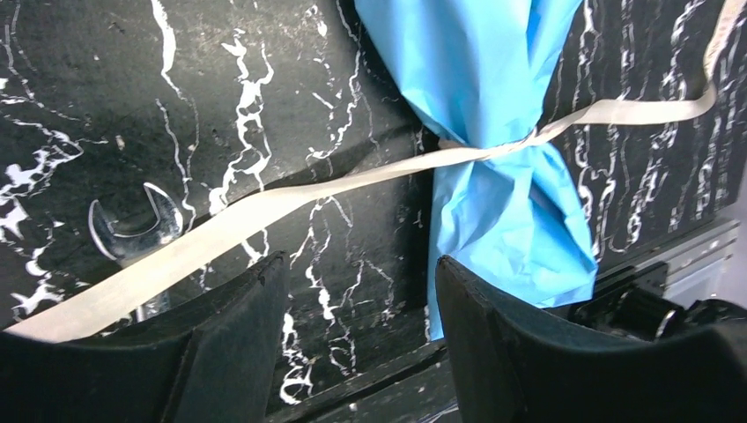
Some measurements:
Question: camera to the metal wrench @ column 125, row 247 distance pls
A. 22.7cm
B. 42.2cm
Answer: A

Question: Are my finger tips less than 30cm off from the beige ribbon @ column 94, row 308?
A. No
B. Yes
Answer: B

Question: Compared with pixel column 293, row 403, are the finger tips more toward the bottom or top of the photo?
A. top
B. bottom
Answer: A

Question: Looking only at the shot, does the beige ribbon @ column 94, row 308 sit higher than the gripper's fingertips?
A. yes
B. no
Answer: B

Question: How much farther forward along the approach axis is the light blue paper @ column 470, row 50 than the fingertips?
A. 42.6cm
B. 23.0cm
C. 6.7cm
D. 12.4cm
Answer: D

